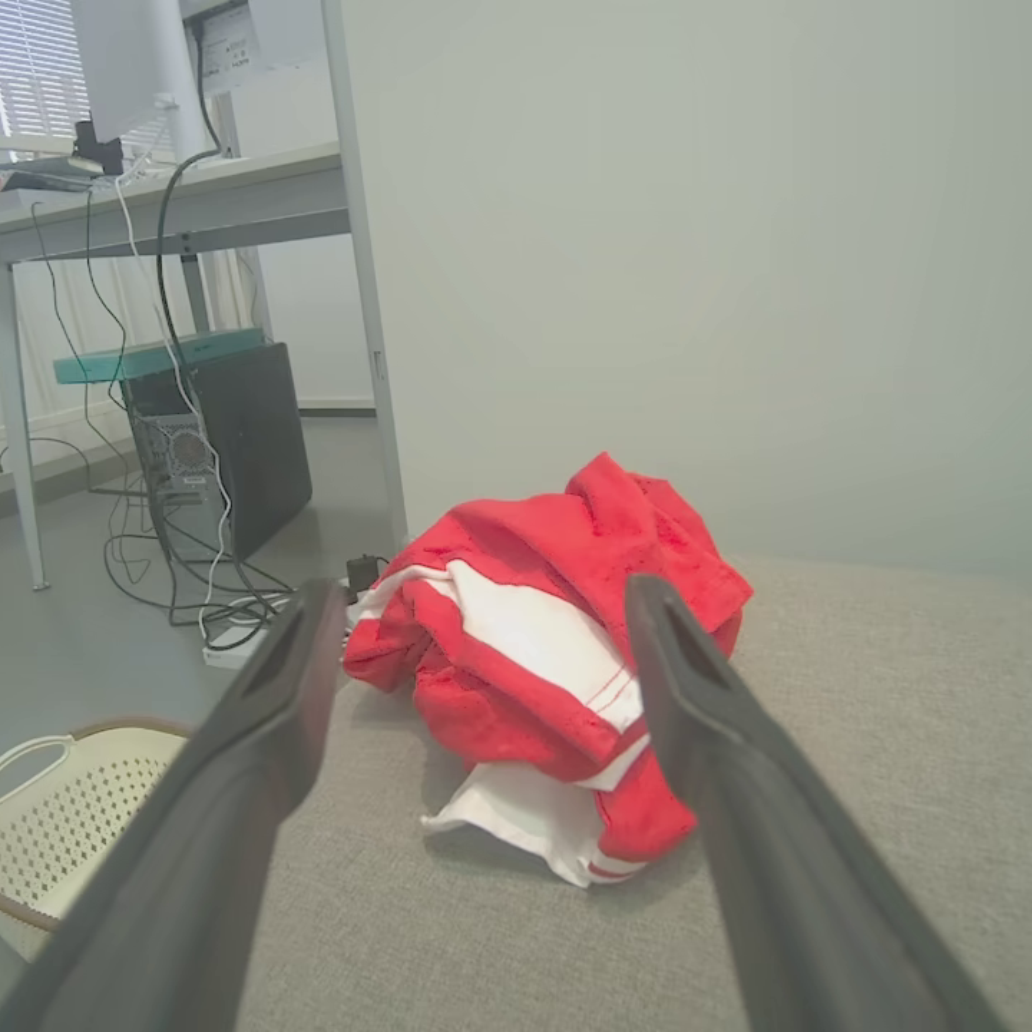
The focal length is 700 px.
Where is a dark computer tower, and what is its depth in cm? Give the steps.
Position in the image: (250, 427)
Edges: (203, 359), (240, 554)
Size in the image = sqrt((240 - 203)^2 + (554 - 359)^2) = 198 px
True size: about 38.6 cm
Distance = focal length * true size / size in the image = 700 * 38.6 / 198 = 136.5 cm
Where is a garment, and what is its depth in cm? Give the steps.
Position in the image: (486, 618)
Edges: (483, 500), (661, 853)
Size in the image = sqrt((661 - 483)^2 + (853 - 500)^2) = 395 px
True size: about 16.7 cm
Distance = focal length * true size / size in the image = 700 * 16.7 / 395 = 29.6 cm
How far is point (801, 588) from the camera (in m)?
0.481
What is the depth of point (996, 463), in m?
0.675
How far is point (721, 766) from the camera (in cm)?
7.4
